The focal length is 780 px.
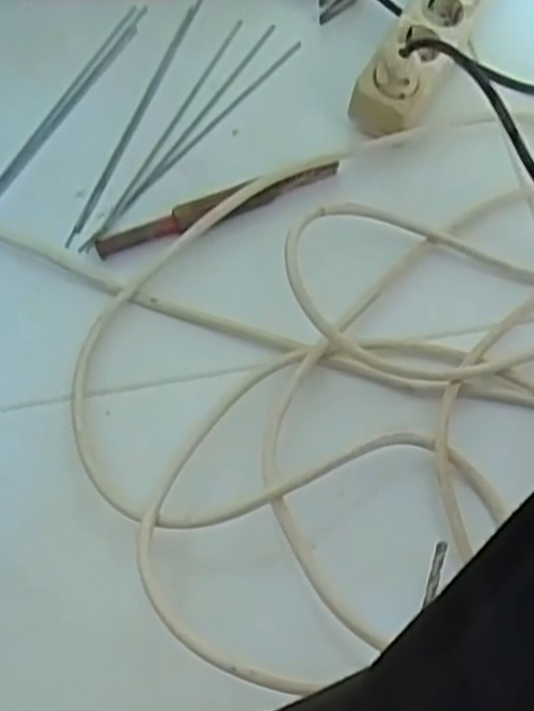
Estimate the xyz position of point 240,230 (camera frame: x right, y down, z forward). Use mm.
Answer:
(-20, -98, 630)

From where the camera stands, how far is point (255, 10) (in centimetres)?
80.2

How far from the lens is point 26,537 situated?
0.53 metres

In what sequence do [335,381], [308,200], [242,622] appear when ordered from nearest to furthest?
[242,622] → [335,381] → [308,200]

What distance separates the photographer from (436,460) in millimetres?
512

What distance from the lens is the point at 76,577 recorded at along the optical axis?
0.52 meters

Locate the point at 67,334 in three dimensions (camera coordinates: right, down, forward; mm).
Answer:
(-154, -15, 618)

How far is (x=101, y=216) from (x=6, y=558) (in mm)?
299

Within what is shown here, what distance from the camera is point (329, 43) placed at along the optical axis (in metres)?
0.77

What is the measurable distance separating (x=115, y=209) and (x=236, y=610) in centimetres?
34.7

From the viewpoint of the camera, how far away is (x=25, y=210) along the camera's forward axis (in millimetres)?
672

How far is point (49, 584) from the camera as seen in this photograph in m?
0.52

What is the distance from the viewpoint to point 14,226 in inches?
26.28

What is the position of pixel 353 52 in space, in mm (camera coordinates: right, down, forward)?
(84, -290, 777)

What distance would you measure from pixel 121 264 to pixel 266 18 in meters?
0.33

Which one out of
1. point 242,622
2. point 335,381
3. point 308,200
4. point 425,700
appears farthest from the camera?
point 308,200

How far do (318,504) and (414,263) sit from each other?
21.3cm

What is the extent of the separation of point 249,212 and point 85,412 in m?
0.21

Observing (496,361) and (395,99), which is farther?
(395,99)

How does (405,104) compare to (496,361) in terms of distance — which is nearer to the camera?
(496,361)

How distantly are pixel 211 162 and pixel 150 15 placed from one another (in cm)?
20.6

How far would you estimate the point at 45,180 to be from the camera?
689 mm

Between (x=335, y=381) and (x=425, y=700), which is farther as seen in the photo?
(x=335, y=381)
